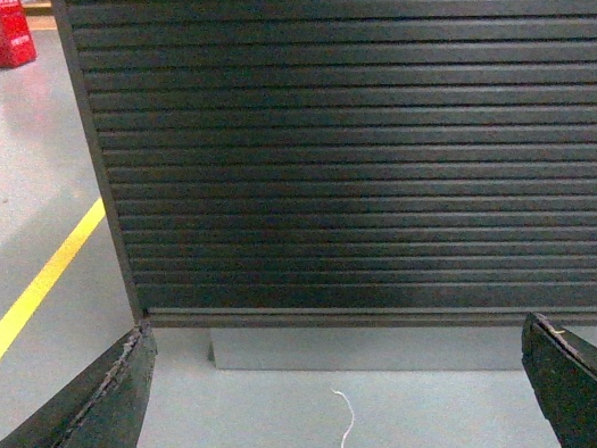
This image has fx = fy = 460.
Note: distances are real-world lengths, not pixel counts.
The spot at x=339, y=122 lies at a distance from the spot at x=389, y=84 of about 6.8 cm.
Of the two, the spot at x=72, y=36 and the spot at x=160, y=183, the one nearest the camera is the spot at x=72, y=36.
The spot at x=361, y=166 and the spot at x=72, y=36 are 35.1 cm apart.
